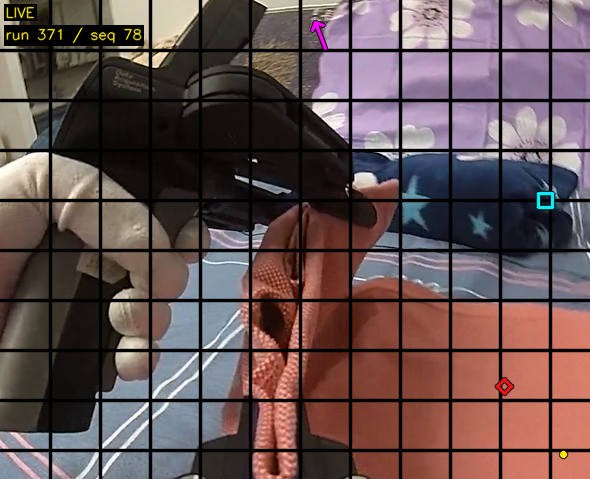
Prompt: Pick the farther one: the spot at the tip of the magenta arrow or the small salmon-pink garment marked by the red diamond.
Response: spot at the tip of the magenta arrow

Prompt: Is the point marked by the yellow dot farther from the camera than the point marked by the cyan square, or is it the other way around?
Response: point marked by the cyan square

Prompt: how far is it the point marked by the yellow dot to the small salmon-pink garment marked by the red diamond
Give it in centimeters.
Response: 6.4

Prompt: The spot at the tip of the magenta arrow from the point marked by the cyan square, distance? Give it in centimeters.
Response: 99.0

